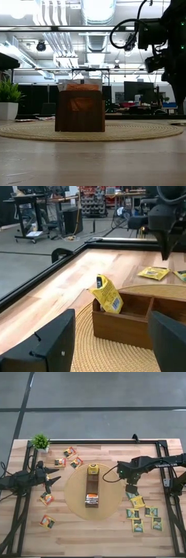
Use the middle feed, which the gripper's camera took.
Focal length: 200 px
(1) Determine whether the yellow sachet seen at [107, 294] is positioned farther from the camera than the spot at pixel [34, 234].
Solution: No
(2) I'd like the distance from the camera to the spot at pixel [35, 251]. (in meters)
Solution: Approximately 3.678 m
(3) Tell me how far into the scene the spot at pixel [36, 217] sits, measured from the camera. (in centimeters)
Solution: Approximately 438.8 cm
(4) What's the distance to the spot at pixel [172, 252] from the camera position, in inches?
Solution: Approximately 25.9 in
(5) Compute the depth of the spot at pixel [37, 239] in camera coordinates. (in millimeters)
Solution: Approximately 4491 mm
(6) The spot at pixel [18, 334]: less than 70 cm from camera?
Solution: Yes
